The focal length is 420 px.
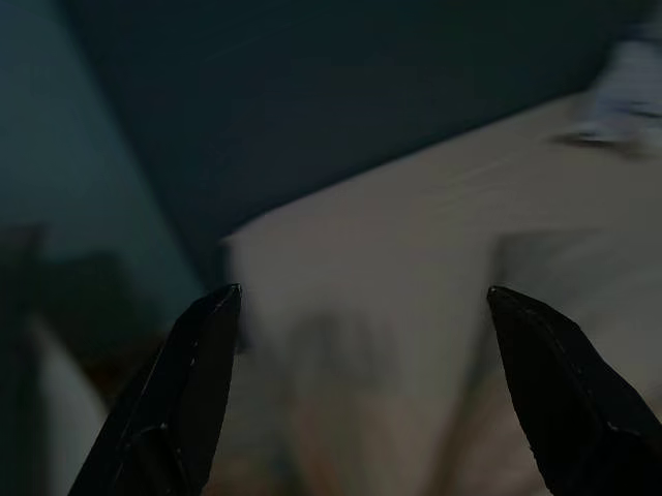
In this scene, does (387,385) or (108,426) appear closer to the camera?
(108,426)

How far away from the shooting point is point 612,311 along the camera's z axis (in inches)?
16.25

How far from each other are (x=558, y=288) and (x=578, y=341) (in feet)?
1.370

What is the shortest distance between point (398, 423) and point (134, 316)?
0.650 m

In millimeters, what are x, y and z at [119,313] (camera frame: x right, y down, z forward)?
(-425, 142, 839)

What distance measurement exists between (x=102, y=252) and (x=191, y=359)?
794 millimetres

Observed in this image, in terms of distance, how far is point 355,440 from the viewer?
40.1 centimetres

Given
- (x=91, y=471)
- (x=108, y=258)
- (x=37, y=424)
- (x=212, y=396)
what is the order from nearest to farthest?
(x=91, y=471), (x=212, y=396), (x=37, y=424), (x=108, y=258)

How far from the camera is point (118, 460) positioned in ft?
0.201

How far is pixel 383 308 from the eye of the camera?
49.4 centimetres

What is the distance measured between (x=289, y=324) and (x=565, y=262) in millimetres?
323

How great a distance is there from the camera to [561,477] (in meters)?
0.078

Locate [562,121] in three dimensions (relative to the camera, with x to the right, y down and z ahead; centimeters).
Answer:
(46.9, -24.7, 84.7)

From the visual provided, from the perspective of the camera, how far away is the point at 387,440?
39.4 cm

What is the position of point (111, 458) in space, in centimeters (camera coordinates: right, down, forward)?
(-3.3, 3.2, 6.2)

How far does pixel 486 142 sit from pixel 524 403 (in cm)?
81.4

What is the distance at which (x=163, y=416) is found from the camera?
0.068 metres

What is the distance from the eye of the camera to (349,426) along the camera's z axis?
410 mm

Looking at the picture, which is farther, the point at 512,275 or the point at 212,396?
the point at 512,275

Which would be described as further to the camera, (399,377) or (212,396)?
(399,377)

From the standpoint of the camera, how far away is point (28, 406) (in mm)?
355

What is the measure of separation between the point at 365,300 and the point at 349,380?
4.04 inches

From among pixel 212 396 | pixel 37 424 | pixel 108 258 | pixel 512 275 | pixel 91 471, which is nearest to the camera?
pixel 91 471
